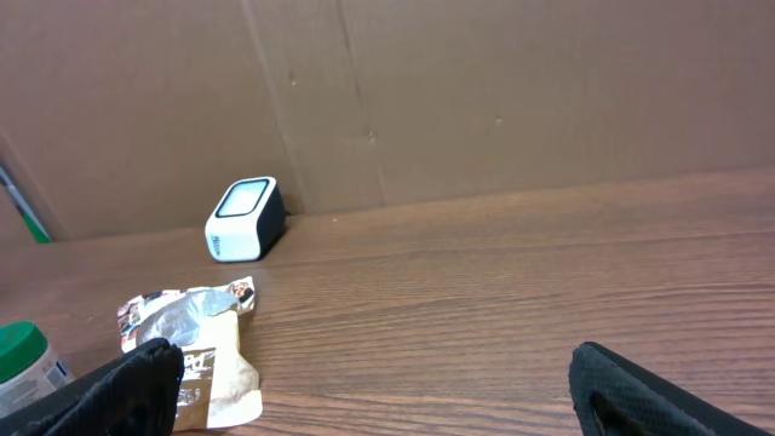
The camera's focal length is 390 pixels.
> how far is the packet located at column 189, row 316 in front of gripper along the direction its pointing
23.9cm
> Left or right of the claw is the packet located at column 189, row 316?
left
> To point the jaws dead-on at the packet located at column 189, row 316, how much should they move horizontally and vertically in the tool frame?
19.5cm left and 18.1cm down
